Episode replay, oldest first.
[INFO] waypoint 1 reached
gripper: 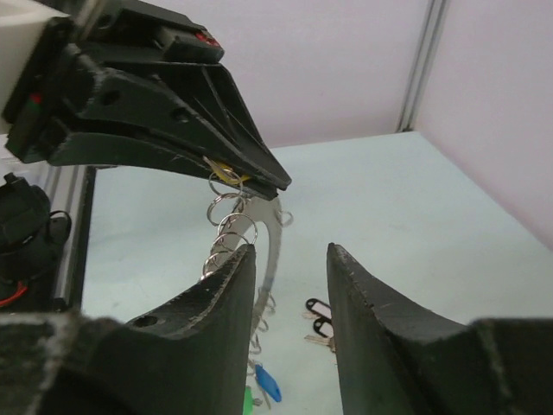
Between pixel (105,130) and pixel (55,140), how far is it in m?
0.019

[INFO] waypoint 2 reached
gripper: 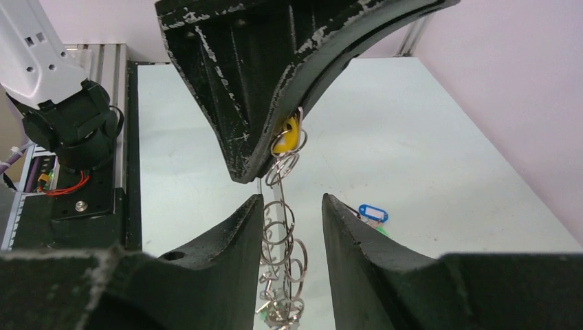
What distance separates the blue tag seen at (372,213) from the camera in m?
0.481

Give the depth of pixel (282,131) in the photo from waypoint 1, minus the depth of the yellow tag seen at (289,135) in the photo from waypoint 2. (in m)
0.729

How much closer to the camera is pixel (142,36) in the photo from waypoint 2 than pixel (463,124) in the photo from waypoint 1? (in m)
0.107

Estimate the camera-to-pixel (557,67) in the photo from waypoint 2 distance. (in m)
0.527

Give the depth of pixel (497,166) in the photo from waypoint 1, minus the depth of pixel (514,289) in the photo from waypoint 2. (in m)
0.640

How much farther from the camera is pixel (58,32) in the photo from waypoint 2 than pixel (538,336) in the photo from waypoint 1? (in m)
0.545

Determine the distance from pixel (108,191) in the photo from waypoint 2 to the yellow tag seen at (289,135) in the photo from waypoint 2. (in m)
0.394

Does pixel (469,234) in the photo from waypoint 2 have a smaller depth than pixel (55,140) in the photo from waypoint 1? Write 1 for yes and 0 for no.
0

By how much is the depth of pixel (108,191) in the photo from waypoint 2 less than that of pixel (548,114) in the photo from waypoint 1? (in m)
0.143

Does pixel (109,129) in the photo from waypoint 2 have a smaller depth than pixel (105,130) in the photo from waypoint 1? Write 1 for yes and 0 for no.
0

